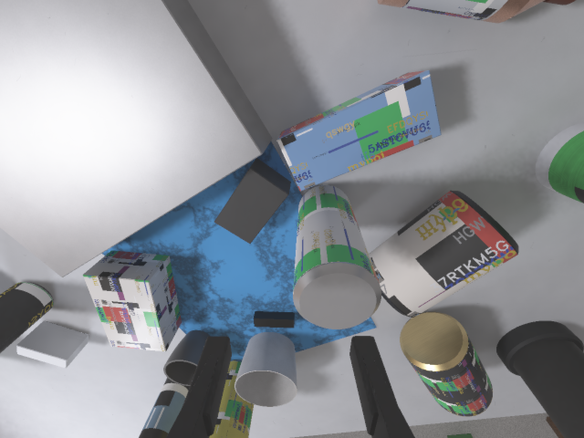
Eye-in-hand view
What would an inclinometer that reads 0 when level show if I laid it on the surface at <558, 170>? 90°.
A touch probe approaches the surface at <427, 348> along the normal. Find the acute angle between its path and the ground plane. 0°.
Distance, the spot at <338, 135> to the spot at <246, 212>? 0.105 meters.
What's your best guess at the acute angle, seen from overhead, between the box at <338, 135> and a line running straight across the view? 24°.
